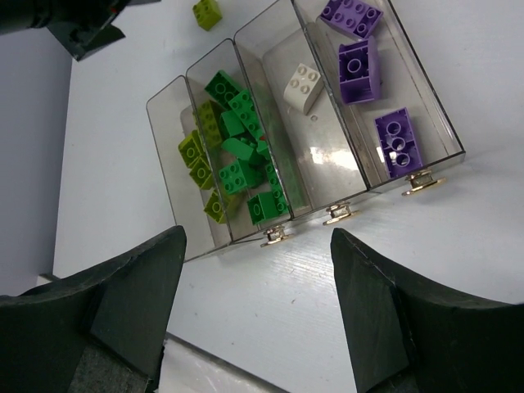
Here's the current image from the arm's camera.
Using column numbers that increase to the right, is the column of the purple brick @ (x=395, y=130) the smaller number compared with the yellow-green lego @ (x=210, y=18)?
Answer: no
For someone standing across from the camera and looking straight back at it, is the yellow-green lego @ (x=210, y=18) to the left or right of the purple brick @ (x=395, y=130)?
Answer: right
